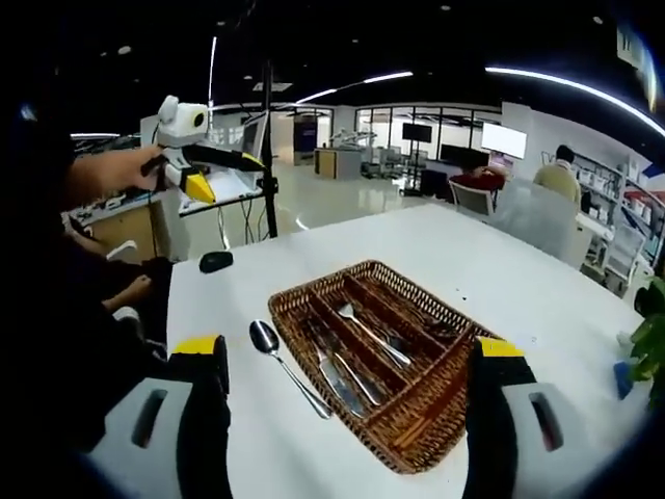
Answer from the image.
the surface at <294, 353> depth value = 11.9 in
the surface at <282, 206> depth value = 135.2 in
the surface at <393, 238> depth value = 28.2 in
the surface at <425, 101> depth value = 192.9 in
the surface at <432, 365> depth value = 9.7 in
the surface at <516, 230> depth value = 32.6 in
